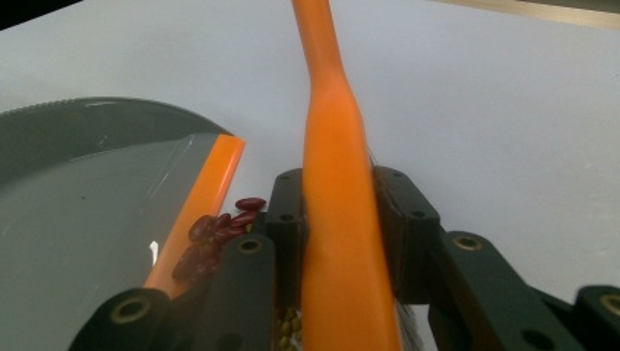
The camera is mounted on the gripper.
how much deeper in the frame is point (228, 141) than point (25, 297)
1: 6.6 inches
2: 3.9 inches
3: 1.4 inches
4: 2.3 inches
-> 4
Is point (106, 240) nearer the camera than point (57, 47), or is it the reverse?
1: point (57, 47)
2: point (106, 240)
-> 2
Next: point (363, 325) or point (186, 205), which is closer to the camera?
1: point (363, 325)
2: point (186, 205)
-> 1
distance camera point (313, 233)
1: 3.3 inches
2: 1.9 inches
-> 1
